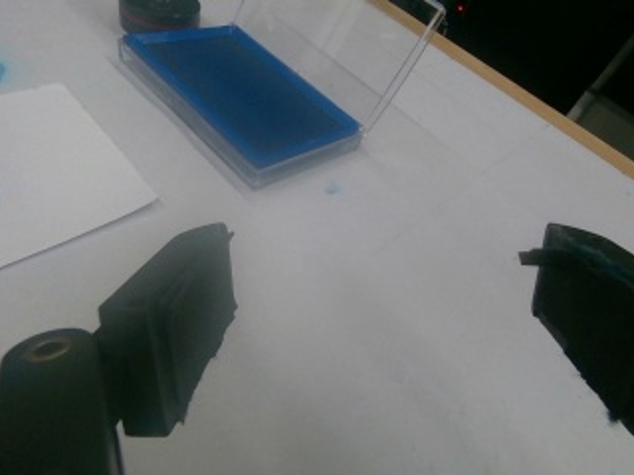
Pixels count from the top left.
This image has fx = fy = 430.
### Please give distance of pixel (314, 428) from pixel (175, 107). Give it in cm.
19.2

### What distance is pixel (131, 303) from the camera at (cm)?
6.6

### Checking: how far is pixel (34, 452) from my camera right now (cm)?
4.7

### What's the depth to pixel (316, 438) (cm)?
15.5

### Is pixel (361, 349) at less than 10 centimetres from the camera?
no

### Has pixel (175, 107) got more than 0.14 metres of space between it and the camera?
yes

